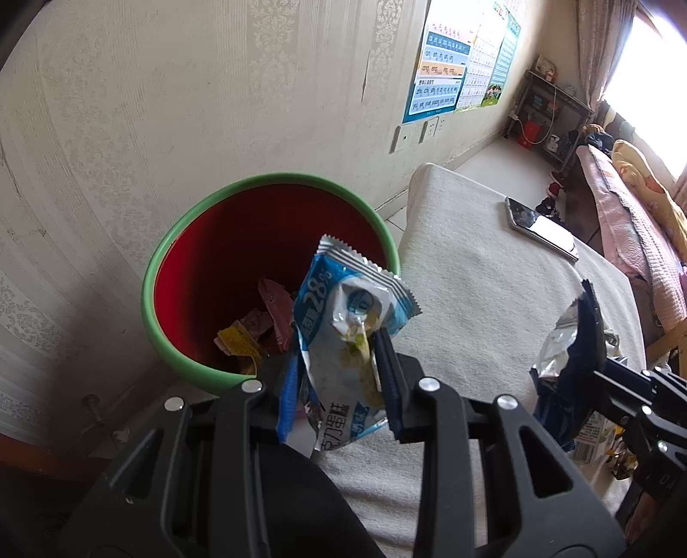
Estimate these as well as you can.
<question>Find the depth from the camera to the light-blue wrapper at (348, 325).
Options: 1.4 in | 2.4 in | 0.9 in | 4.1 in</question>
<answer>4.1 in</answer>
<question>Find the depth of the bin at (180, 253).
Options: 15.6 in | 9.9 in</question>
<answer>9.9 in</answer>
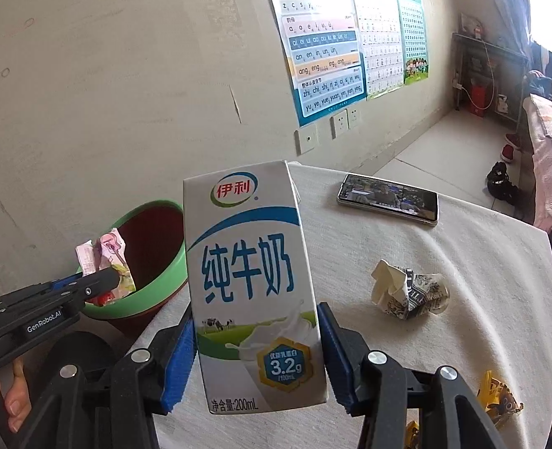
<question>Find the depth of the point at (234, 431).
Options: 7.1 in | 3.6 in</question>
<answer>7.1 in</answer>
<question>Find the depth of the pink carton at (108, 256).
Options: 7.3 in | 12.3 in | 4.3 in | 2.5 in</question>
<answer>7.3 in</answer>
